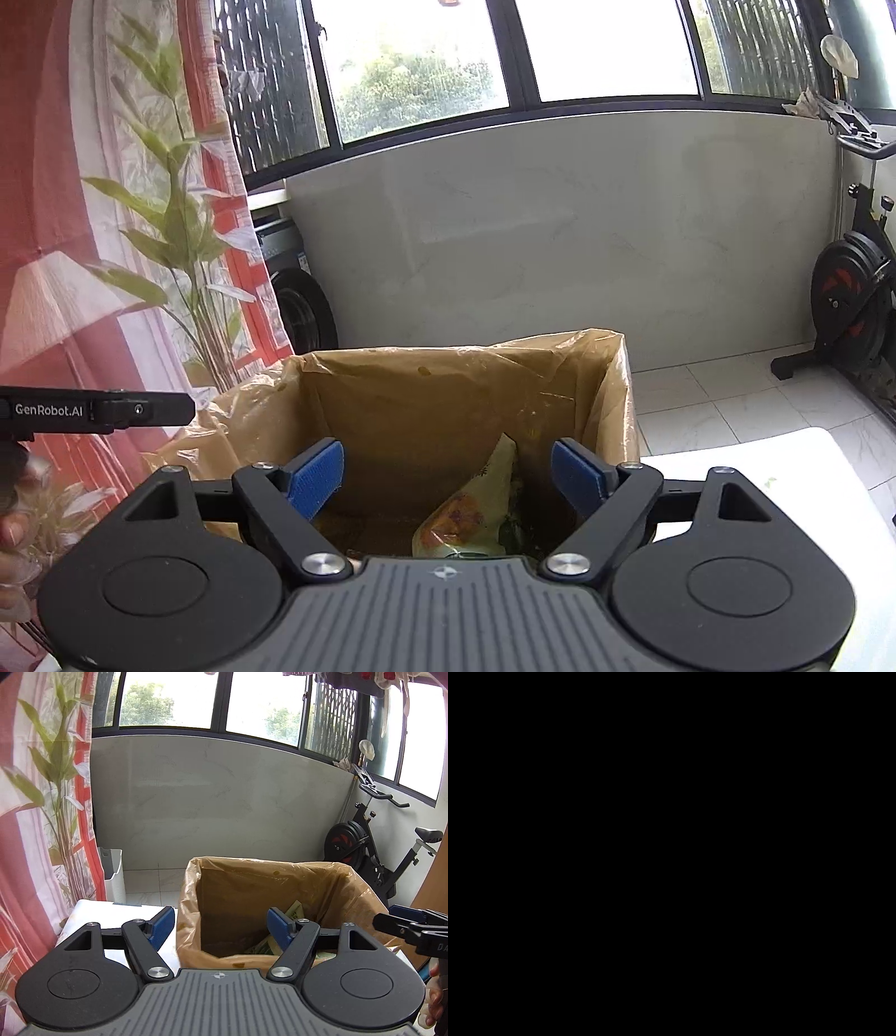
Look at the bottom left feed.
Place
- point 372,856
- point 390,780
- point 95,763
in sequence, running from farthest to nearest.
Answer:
point 390,780
point 372,856
point 95,763

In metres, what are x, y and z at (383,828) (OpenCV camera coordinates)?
(1.417, -0.284, 1.391)

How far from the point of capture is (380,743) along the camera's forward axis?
1.35 metres

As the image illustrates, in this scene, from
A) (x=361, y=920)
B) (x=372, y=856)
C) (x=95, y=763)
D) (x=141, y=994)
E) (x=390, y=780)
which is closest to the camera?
(x=141, y=994)

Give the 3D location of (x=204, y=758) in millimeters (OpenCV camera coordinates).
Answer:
(-99, -673, 1254)

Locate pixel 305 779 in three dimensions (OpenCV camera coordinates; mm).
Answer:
(689, -671, 1513)

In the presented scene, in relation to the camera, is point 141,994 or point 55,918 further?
point 55,918

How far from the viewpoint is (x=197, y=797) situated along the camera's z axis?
138.0cm

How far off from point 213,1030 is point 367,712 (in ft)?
8.42

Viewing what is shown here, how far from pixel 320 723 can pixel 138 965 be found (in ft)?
7.08

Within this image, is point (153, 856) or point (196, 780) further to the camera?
point (153, 856)

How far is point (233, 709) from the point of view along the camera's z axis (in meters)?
1.24

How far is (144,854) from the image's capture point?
4.845ft

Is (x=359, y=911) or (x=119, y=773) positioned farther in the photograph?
(x=119, y=773)

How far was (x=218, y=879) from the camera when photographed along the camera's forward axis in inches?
13.40

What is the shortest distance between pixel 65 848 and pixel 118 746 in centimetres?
93.2

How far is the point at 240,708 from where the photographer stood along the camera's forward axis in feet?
4.09

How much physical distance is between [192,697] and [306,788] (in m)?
1.15

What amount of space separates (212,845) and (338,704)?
6.353ft

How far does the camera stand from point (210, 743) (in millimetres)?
1212

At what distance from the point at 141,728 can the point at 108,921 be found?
1258 mm

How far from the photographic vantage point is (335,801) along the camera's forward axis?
1694mm

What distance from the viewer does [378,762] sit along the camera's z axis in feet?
4.69
